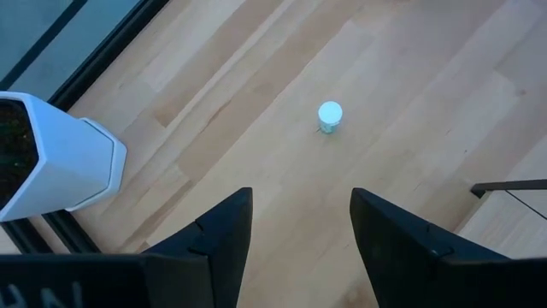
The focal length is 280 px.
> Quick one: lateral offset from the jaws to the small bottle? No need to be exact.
50 mm right
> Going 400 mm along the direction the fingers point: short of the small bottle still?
no
